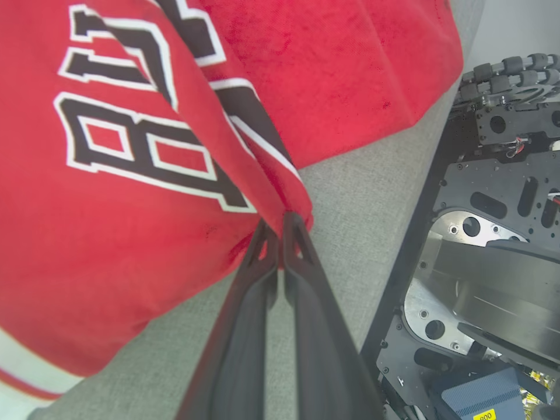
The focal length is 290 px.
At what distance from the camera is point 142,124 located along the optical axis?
119 mm

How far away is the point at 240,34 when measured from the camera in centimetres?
13.3

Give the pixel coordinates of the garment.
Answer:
(66,175)

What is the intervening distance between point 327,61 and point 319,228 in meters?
0.086

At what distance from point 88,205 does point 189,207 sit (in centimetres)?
4.2

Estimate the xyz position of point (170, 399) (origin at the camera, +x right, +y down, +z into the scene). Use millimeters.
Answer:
(-50, 87, 132)

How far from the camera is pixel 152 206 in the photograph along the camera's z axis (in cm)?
12.4

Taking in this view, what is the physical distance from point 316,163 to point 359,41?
0.067 metres

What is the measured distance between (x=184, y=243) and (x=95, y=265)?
0.122 feet

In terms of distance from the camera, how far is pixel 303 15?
0.135 metres

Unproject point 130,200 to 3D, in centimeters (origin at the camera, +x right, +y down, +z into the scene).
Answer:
(-6.4, -0.4, 12.3)

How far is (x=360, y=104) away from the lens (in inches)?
5.79

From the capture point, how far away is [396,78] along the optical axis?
15.2 cm

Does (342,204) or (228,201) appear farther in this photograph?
(342,204)

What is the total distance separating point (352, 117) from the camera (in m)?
0.147

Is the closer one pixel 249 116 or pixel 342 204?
pixel 249 116

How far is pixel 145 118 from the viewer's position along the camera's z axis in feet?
0.391
